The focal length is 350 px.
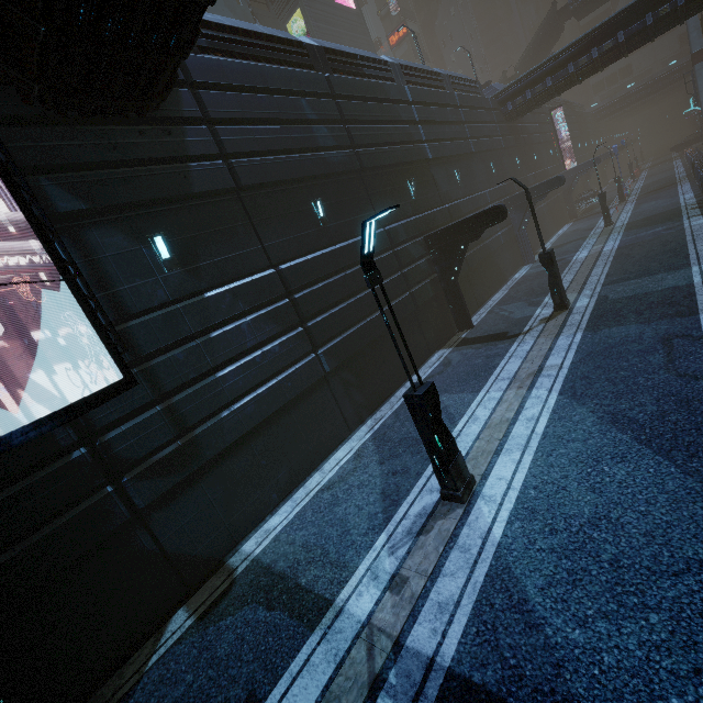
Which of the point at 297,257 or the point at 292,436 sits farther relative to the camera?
the point at 297,257

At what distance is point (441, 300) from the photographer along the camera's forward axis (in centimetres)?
1716

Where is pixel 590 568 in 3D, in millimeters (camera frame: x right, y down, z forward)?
(3337, 3030, 4910)

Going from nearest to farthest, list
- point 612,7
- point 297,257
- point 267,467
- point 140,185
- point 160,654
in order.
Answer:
point 160,654
point 140,185
point 267,467
point 297,257
point 612,7

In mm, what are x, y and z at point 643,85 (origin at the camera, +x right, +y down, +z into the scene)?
(46774, -42722, 56375)

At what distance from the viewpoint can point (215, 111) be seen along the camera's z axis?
973 centimetres

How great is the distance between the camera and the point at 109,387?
21.4ft

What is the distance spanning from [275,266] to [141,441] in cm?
609

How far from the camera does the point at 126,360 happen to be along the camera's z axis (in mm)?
7441

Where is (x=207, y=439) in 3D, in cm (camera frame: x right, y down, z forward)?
(-344, 210, 836)

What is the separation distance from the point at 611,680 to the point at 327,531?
17.4ft

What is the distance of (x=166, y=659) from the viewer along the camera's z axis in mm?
6469

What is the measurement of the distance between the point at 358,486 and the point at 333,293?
6180mm

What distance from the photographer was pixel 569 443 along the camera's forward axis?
730cm

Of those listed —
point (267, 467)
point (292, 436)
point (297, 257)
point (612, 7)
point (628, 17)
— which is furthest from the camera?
point (612, 7)

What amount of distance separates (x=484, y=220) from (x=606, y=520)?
12147mm

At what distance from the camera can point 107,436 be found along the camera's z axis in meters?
7.06

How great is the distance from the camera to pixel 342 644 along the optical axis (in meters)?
5.39

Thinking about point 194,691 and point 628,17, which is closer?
point 194,691

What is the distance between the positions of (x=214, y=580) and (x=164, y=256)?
758 cm

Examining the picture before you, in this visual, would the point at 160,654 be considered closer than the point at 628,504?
No

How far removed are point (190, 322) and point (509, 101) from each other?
2929 cm

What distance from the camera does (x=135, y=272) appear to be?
26.2ft
